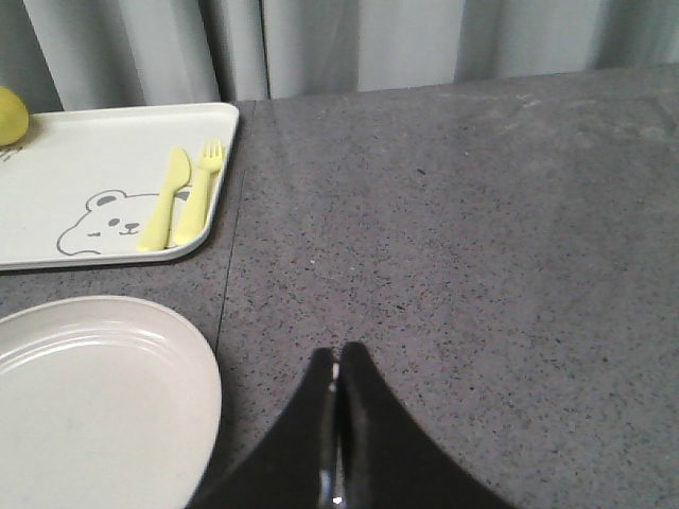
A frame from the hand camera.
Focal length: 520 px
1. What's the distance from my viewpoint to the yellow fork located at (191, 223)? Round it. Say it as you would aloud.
forty-three centimetres
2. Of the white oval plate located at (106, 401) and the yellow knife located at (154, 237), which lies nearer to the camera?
the white oval plate
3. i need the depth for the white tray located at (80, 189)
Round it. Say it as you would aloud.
fifty centimetres
